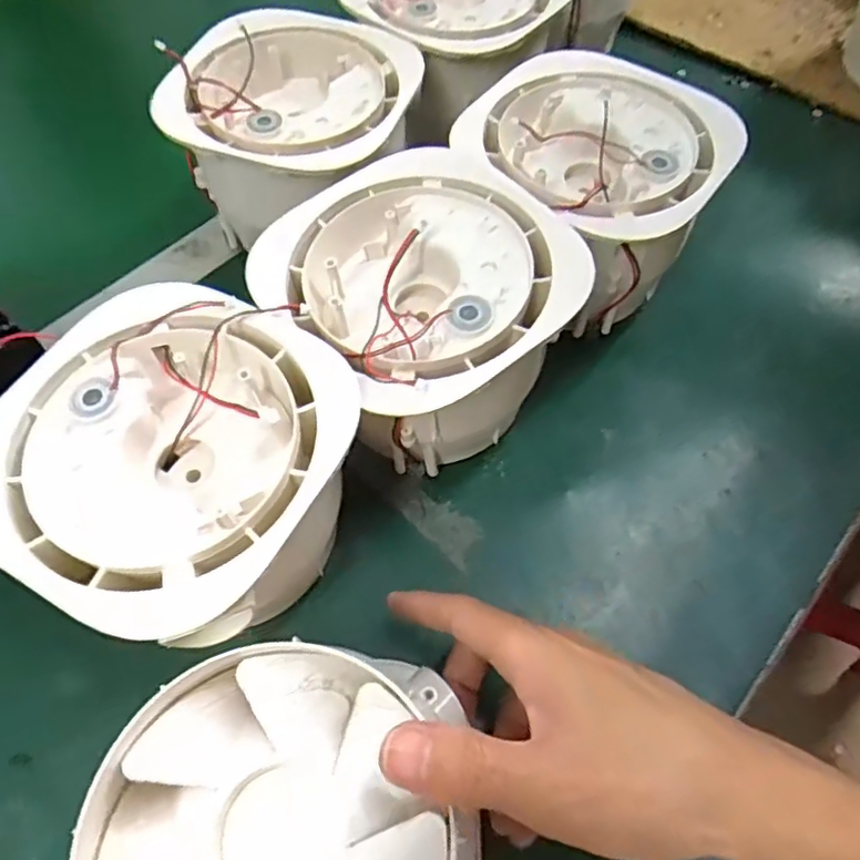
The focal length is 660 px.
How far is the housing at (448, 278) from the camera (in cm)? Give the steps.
Opposite edges: (311, 197), (498, 441)
Real span ~ 16.2 cm
Span in pixels = sqrt((498 - 311)**2 + (441 - 197)**2) = 307 px
Depth = focal length * real span / span in pixels = 660 * 16.2 / 307 = 34.8 cm
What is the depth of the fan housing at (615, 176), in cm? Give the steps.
Opposite edges: (450, 146), (746, 128)
Real span ~ 18.1 cm
Span in pixels = sqrt((746 - 450)**2 + (146 - 128)**2) = 297 px
Depth = focal length * real span / span in pixels = 660 * 18.1 / 297 = 40.2 cm
